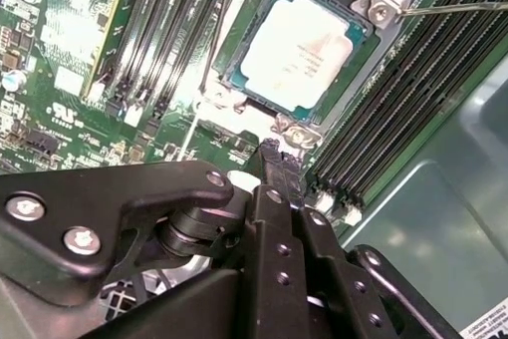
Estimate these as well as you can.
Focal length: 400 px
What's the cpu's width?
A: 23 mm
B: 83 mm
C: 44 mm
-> C: 44 mm
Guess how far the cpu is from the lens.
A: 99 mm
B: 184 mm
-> B: 184 mm
